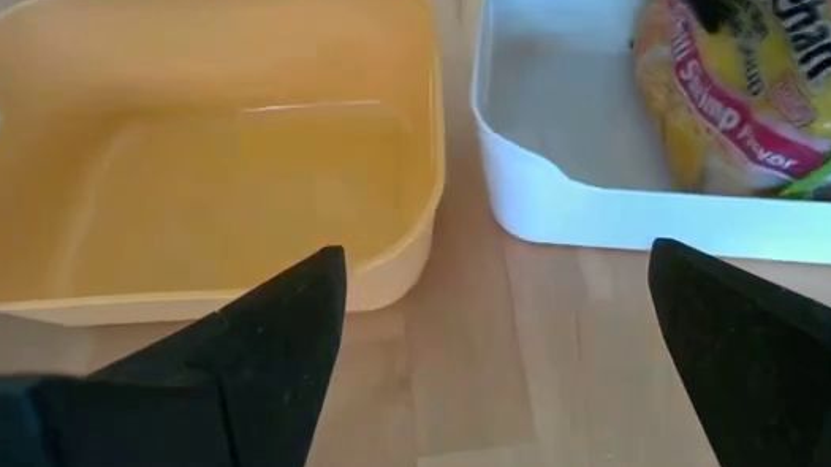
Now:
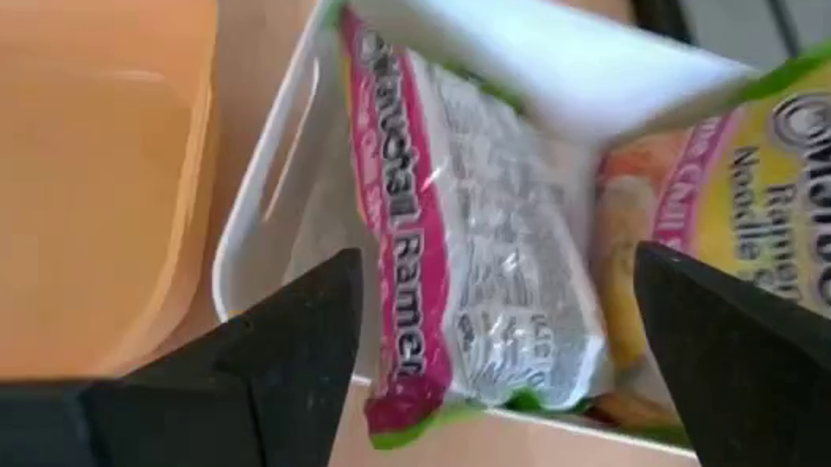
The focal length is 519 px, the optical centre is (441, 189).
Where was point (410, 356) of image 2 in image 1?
moved
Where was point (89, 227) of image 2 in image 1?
[328, 215]
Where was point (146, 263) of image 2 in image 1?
[373, 236]
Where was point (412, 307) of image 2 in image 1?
moved
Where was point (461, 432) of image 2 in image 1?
hidden
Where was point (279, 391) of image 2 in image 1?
on the gripper
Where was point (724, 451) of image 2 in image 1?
on the gripper
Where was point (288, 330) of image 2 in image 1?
on the gripper
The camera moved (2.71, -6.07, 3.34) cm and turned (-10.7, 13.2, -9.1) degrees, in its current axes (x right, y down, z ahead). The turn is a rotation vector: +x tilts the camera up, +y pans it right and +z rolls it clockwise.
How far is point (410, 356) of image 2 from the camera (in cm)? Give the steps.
In image 1: it moved, so can't triangulate
Depth ≈ 14.1 cm
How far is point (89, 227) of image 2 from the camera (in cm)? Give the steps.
In image 1: (328, 215)
Lens distortion: small
Without the rotation = (328, 215) rotated by (10.7, -13.2, 9.1) degrees = (197, 85)
Shift in y = 85 - 227 = -142 px
Pixels from centre = 85 - 189 = -104 px
Depth = (focal length × move down - pixels from centre × move ahead) / shift = (519 × (-6.07) - (-104) × 3.34) / (-142) = (-3150.33 - (-347.36)) / (-142) = -2802.97 / (-142) = 19.7 cm
